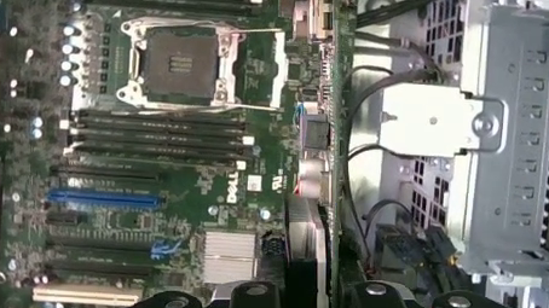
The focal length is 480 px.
The distance from the camera to the silver metal bracket at x=429, y=121 comes out to 0.326 m.
Width-wise, the silver metal bracket at x=429, y=121 comes in at 0.048 m.
Based on the photo, the length of the silver metal bracket at x=429, y=121 is estimated at 0.084 m.
